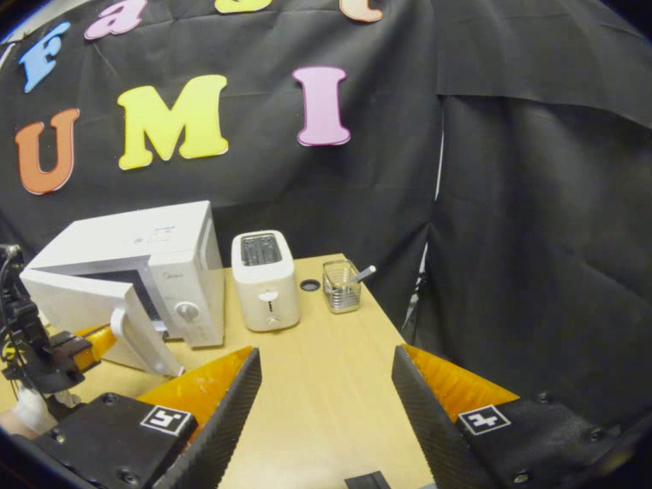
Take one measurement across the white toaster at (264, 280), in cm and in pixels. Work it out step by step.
Physical size ≈ 11.2 cm
Edge pixels: (236, 285), (294, 275)
Size in the image = √((294 - 236)² + (285 - 275)²) = 59 px
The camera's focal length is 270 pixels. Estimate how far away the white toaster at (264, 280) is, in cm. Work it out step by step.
Depth = focal length · physical size / size in the image = 270 · 11.2 / 59 = 51.3 cm
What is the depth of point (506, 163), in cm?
61.6
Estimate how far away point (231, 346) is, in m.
0.508
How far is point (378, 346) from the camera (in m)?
0.511
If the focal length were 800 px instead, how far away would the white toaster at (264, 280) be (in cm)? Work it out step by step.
Depth = focal length · physical size / size in the image = 800 · 11.2 / 59 = 151.9 cm
